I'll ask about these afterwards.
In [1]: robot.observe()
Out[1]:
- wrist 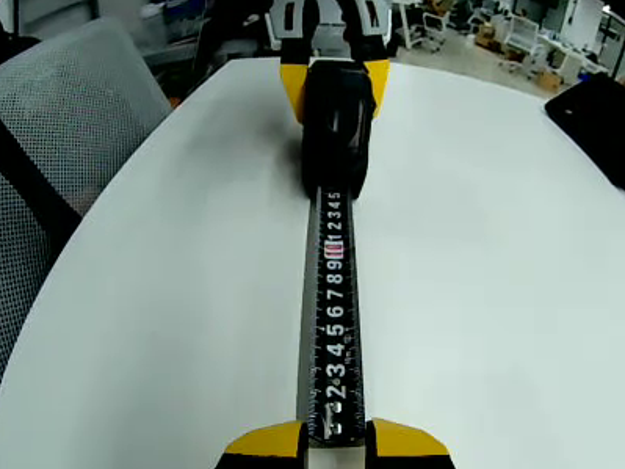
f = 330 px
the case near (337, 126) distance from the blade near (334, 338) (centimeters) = 12.7
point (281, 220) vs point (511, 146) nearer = point (281, 220)
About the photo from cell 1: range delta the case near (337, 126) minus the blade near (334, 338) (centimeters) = 5.6
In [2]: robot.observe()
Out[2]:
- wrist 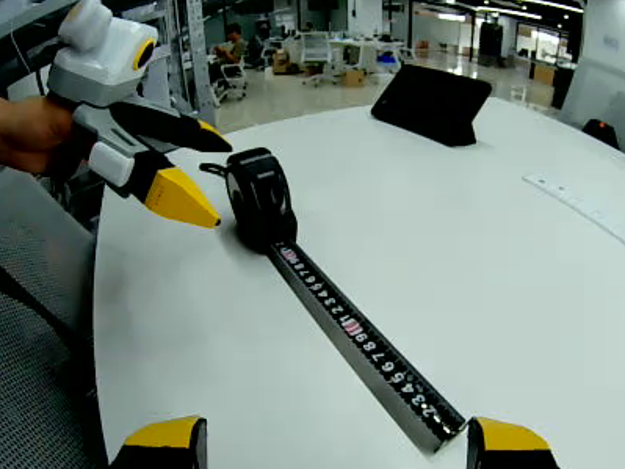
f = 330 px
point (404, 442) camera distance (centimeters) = 16.0
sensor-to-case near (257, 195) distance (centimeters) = 28.7
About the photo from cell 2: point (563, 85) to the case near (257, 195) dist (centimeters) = 555.9
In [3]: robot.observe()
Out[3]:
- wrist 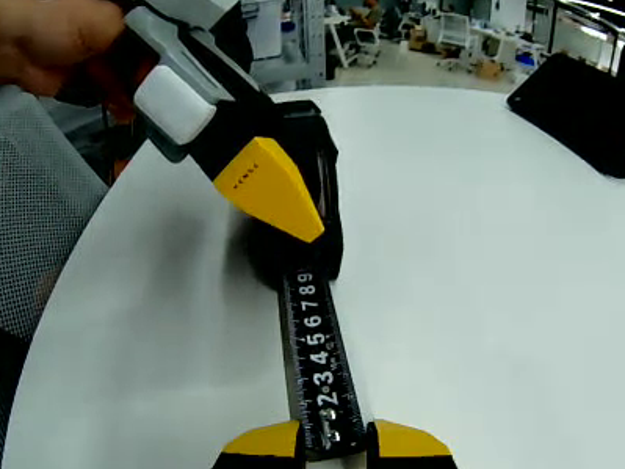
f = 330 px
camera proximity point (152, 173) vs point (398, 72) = point (152, 173)
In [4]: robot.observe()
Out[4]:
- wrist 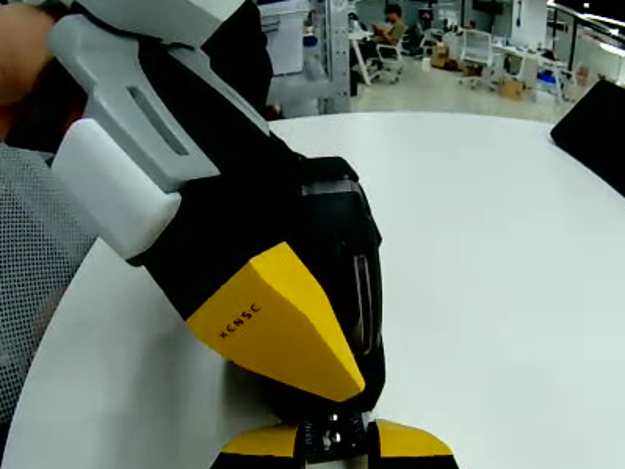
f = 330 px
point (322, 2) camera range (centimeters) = 103.9
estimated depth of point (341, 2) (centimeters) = 66.5
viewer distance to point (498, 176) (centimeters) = 28.6
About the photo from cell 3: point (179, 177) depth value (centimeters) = 29.9
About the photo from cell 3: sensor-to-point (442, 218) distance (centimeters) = 22.3
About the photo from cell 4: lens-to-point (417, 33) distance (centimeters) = 419.4
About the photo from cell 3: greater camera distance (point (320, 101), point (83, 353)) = point (320, 101)
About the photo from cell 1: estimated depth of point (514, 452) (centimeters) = 10.8
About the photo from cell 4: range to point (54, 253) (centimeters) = 21.9
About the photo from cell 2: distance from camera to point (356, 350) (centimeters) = 20.5
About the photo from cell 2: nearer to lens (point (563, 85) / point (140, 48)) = point (140, 48)
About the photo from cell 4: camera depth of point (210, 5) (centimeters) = 9.2
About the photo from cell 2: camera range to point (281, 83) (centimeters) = 402.0
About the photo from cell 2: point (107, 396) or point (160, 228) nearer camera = point (107, 396)
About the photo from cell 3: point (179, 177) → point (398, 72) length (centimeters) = 340.9
